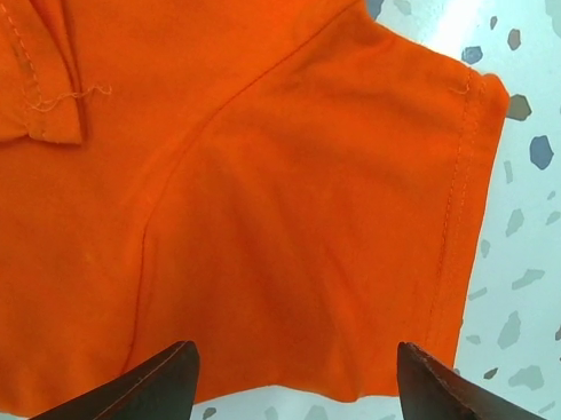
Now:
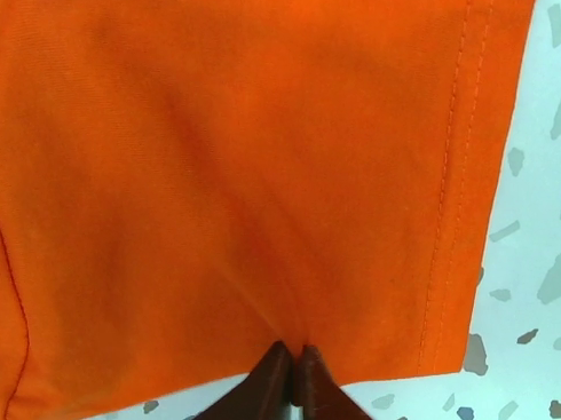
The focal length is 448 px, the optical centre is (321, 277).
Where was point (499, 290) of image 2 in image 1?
[473, 335]
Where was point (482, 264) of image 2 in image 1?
[463, 316]
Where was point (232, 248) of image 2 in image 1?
[300, 289]
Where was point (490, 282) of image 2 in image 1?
[467, 329]
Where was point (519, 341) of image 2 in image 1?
[485, 376]
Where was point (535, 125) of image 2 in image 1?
[496, 227]
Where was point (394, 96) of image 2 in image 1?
[415, 201]
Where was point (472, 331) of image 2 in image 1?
[455, 366]
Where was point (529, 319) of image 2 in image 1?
[492, 360]
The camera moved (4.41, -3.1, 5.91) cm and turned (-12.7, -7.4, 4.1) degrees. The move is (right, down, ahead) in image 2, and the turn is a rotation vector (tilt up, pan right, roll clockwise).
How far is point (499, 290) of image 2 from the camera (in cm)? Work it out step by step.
In image 1: (473, 335)
Lens distortion: small
Corrected for the turn = (473, 335) rotated by (12.7, 7.4, -4.1) degrees = (541, 222)
Shift in y = 222 - 290 = -68 px
Pixels from centre = 222 - 277 = -55 px
Depth = (focal length · move down - pixels from centre · move ahead) / shift = (448 · (-3.1) - (-55) · 5.91) / (-68) = (-1388.8 - (-325.05)) / (-68) = -1063.75 / (-68) = 15.6 cm
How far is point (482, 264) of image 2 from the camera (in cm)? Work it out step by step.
In image 1: (463, 316)
Lens distortion: small
Corrected for the turn = (463, 316) rotated by (12.7, 7.4, -4.1) degrees = (530, 202)
Shift in y = 202 - 264 = -62 px
Pixels from centre = 202 - 277 = -75 px
Depth = (focal length · move down - pixels from centre · move ahead) / shift = (448 · (-3.1) - (-75) · 5.91) / (-62) = (-1388.8 - (-443.25)) / (-62) = -945.55 / (-62) = 15.3 cm
